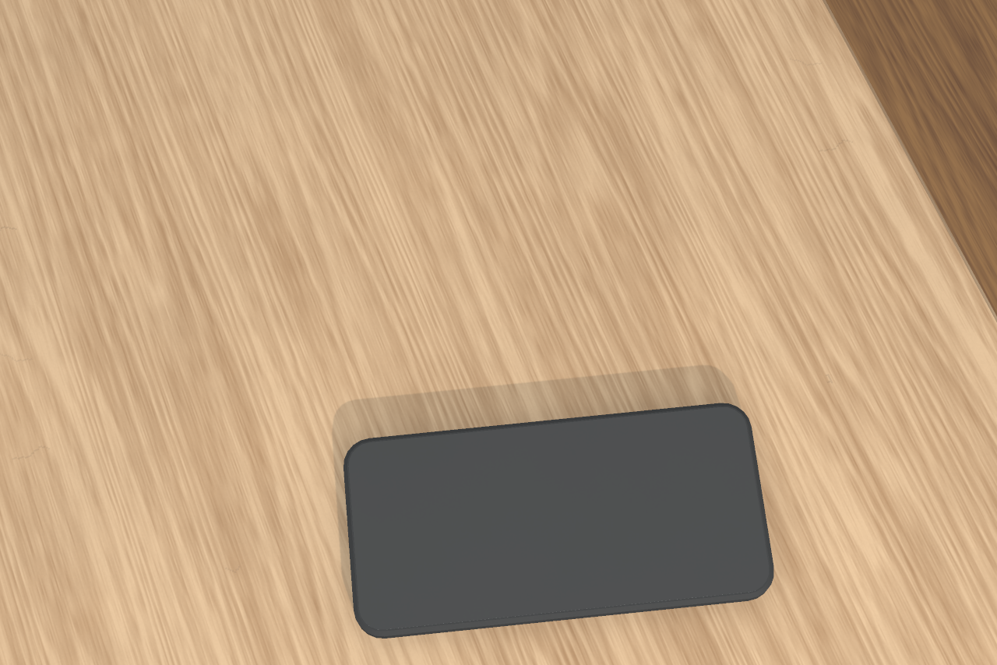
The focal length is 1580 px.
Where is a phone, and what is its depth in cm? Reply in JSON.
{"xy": [555, 520], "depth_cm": 54.2}
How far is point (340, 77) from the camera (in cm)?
60.7
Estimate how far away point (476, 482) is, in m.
0.55
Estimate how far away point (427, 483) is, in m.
0.55
